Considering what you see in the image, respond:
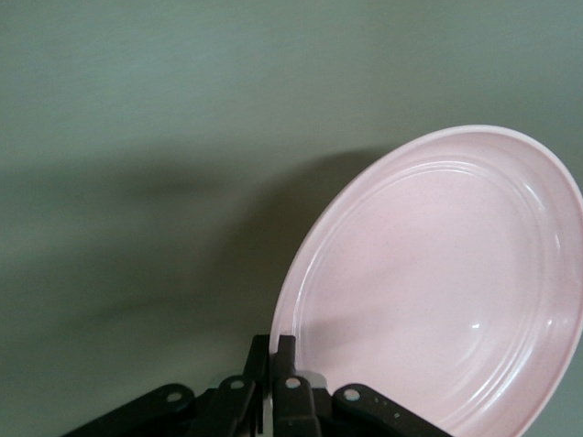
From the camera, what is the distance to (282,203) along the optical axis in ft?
0.77

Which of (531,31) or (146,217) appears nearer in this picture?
(146,217)

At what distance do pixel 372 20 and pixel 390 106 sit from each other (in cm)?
5.4

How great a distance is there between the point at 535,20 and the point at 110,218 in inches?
12.70

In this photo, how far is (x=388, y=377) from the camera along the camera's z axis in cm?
15.0

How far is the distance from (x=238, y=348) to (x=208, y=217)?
0.10 m

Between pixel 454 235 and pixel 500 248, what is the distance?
25 millimetres

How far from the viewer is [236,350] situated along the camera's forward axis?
25.2cm

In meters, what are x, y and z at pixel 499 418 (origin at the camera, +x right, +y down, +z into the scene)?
(0.095, 0.091, 0.158)

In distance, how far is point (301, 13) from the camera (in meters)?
0.21

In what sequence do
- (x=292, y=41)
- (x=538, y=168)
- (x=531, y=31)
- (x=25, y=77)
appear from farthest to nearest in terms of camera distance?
1. (x=531, y=31)
2. (x=292, y=41)
3. (x=25, y=77)
4. (x=538, y=168)

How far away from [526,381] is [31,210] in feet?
0.85

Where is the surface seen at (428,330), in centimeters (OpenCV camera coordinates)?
(5.8, 4.7, 14.9)

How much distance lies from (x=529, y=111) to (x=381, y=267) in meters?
0.24

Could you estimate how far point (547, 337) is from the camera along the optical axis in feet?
0.51

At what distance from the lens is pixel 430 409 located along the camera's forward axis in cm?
15.8

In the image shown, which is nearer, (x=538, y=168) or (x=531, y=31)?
(x=538, y=168)

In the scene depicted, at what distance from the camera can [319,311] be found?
0.13 metres

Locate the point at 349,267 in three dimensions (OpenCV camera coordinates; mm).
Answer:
(21, 18, 128)

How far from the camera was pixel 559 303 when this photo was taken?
0.15 metres

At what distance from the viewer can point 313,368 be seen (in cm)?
13.7

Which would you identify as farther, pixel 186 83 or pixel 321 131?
pixel 321 131

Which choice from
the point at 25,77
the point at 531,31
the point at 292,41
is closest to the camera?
the point at 25,77
